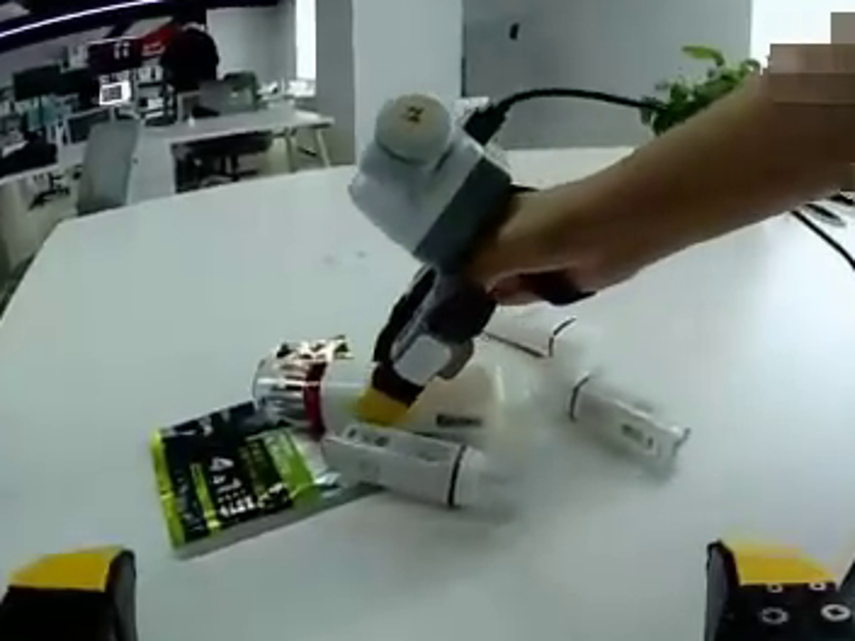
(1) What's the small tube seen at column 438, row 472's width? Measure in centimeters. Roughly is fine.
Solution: ~4 cm
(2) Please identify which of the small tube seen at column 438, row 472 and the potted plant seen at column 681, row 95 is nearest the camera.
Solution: The small tube
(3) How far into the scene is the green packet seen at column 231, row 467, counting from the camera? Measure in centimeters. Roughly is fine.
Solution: ~31 cm
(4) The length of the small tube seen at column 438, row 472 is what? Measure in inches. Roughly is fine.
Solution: ~4 in
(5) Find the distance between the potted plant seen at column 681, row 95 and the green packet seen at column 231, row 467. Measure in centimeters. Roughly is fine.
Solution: ~111 cm
